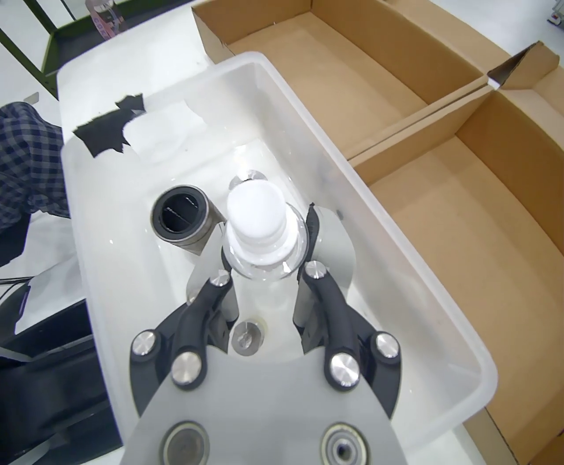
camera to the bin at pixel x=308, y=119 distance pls 159 mm.
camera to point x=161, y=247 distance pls 240 mm.
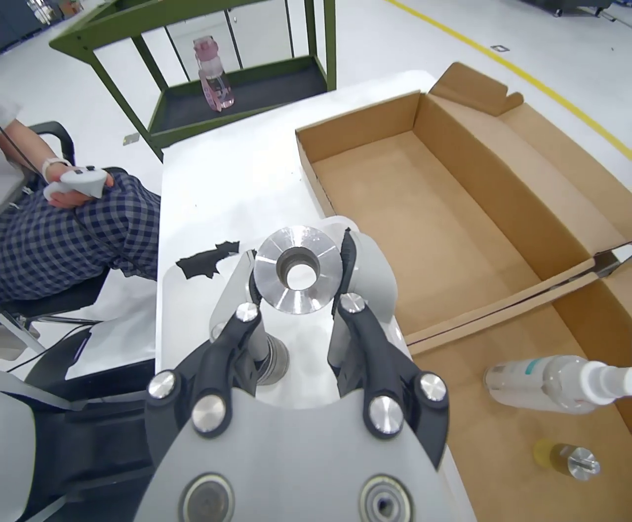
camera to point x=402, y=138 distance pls 400 mm.
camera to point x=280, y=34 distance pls 1534 mm.
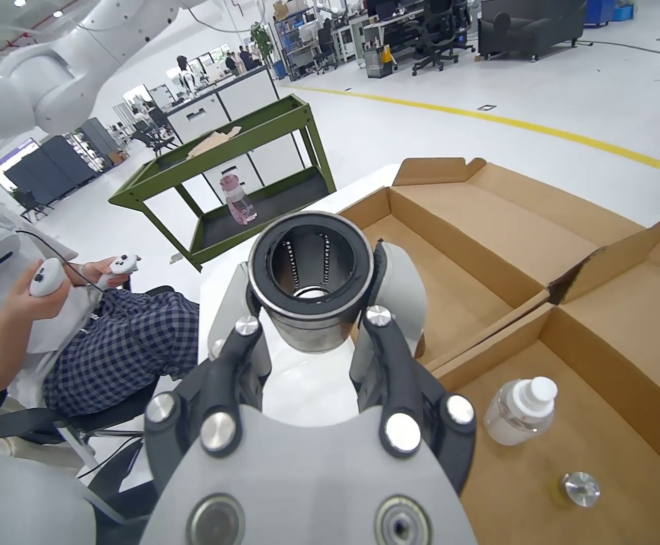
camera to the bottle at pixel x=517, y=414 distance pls 165 mm.
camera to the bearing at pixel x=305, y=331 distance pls 105 mm.
